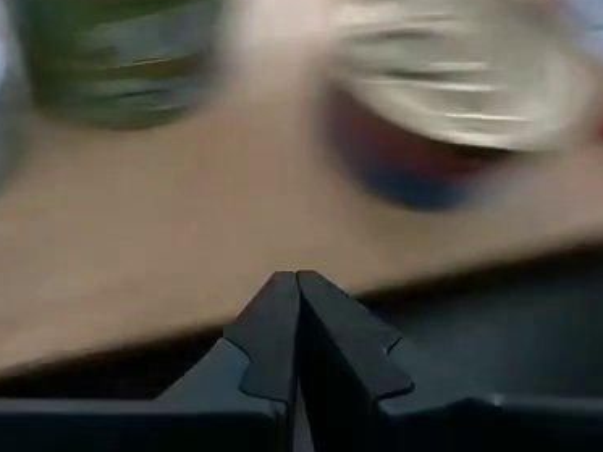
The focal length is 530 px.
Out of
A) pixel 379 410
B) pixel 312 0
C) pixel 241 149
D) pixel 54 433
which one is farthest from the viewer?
pixel 312 0

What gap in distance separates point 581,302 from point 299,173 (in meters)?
0.14

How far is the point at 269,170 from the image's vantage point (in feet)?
0.63

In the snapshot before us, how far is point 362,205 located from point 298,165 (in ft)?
0.09

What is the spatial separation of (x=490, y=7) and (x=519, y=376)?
0.14 meters

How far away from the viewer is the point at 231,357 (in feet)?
0.23

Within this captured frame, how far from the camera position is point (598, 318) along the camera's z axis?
235 mm

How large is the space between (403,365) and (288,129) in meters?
0.14

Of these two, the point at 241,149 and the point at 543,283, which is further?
the point at 543,283

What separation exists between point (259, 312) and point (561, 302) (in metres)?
0.19

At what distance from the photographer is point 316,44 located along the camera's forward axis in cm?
22.2

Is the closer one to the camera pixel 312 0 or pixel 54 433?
pixel 54 433

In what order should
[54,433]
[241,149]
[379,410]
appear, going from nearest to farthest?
[54,433] < [379,410] < [241,149]

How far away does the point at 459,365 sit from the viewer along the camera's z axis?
0.21m

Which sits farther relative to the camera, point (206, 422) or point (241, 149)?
point (241, 149)

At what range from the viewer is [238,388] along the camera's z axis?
61 mm

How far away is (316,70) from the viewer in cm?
21.5

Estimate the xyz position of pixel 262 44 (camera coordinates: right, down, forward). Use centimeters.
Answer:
(-1.7, -7.6, 21.7)

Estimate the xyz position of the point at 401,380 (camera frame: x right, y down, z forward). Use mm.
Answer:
(12, 19, 65)

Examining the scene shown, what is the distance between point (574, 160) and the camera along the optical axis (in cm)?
23.2

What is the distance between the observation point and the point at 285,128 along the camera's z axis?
7.87 inches

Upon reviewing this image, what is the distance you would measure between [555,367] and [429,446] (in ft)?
0.64

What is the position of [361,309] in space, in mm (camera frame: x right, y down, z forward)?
(10, 14, 88)
